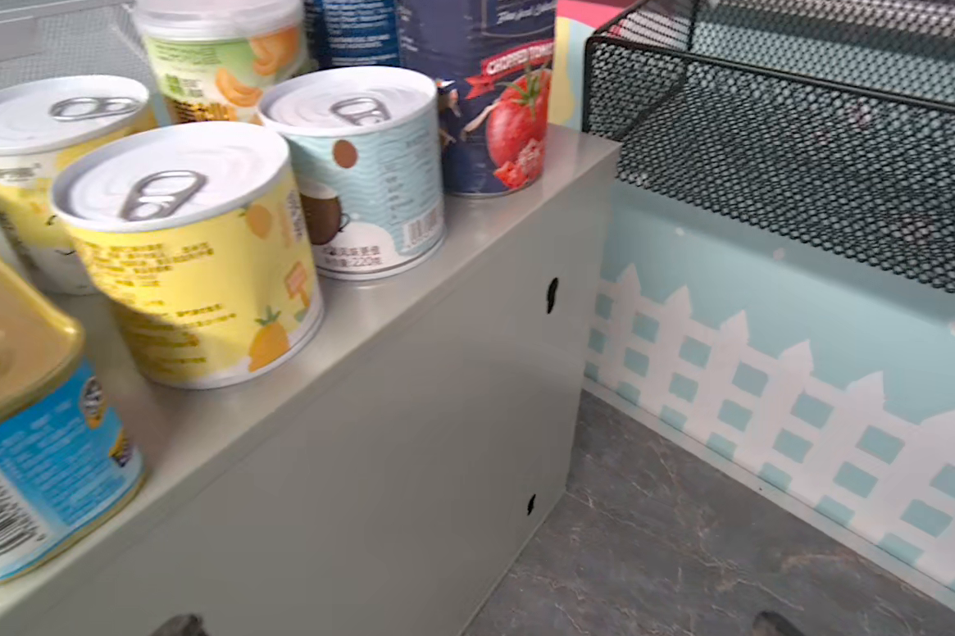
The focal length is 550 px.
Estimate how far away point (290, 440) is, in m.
0.20
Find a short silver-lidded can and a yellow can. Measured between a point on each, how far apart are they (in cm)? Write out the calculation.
Short silver-lidded can: at (355, 120), depth ~ 21.8 cm
Yellow can: at (16, 134), depth ~ 21.5 cm
Gap across the image ~ 13.2 cm
Depth gap = 21.8 - 21.5 = 0.3 cm
Total distance = sqrt(gap across the image**2 + depth gap**2) = sqrt(13.2**2 + 0.3**2) = 13.2 cm
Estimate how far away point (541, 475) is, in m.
0.48
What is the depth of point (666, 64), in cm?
30.0
